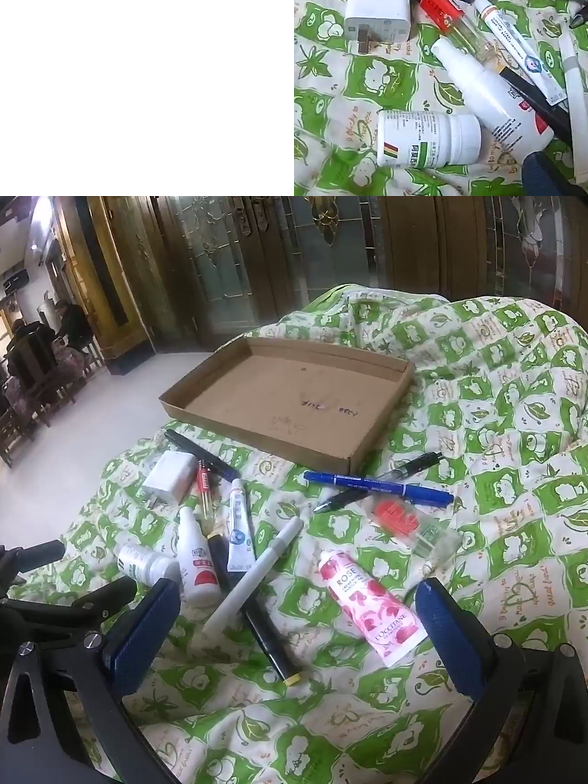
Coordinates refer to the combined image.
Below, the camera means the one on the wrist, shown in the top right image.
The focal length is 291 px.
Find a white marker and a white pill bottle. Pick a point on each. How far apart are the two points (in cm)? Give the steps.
White marker: at (576, 110), depth ≈ 16.1 cm
White pill bottle: at (428, 140), depth ≈ 15.3 cm
Difference in the image plane ≈ 10.0 cm
Depth difference = 16.1 - 15.3 = 0.8 cm
Straight-line distance = √(difference in the image plane² + depth difference²) = √(10.0² + 0.8²) = 10.0 cm
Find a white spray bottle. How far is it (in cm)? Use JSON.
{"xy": [485, 91], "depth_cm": 16.9}
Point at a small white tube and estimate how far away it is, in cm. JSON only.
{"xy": [517, 49], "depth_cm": 19.2}
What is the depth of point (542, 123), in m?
0.155
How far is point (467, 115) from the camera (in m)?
0.167
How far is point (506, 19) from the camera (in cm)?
20.8
